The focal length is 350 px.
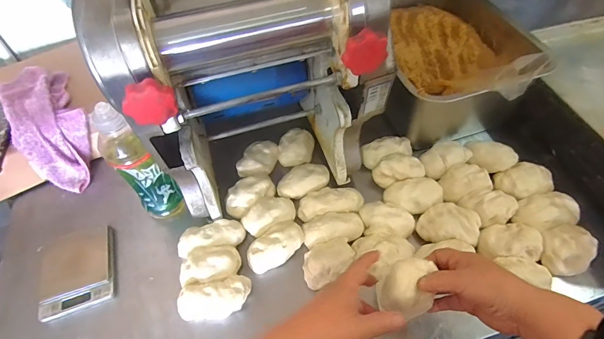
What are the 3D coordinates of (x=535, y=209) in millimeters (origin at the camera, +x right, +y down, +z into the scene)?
(365, 63, 545)

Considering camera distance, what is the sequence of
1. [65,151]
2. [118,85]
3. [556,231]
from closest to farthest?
[118,85] → [556,231] → [65,151]

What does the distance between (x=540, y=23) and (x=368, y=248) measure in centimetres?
90.6

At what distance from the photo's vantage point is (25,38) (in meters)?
0.833

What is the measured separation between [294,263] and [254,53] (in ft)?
1.024

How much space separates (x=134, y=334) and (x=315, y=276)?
10.59 inches

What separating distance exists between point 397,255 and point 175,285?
33.8cm

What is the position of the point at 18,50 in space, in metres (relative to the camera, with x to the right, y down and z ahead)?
(-0.659, -0.277, 0.810)

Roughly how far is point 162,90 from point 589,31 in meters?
0.841

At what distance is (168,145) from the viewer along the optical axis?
0.430 m

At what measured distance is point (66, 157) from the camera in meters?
0.635

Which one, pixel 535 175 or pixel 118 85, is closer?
pixel 118 85

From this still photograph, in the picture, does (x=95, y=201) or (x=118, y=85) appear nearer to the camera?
(x=118, y=85)

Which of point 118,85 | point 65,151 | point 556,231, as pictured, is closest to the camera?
point 118,85

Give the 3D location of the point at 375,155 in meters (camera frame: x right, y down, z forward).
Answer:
(0.130, -0.025, 0.612)

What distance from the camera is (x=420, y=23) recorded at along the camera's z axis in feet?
2.354

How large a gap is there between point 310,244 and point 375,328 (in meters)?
0.205

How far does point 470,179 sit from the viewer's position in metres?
0.570

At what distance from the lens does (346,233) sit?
1.760 feet

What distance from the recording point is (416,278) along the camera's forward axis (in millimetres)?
394

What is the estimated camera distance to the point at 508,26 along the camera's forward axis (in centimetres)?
63.2

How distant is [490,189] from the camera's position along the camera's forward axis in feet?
1.887

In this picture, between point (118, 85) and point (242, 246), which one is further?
point (242, 246)
